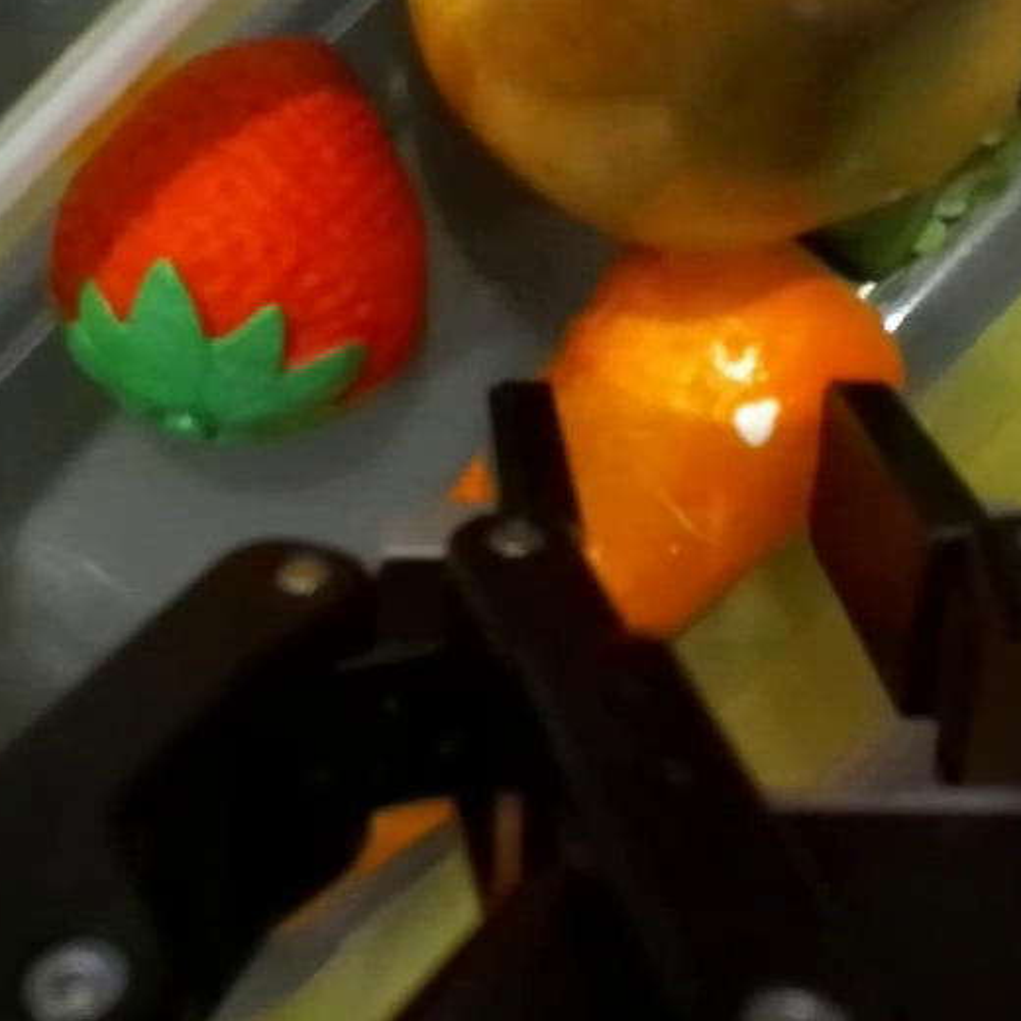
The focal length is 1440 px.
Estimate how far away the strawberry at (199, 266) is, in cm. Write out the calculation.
Physical span ~ 4.2 cm
Edges: (67, 333), (401, 166)
Span in pixels = sqrt((401 - 67)**2 + (333 - 166)**2) = 373 px
Distance = focal length * physical span / span in pixels = 1440 * 4.2 / 373 = 16.2 cm
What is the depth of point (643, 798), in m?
0.087
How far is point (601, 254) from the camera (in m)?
0.205
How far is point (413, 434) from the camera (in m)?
0.206
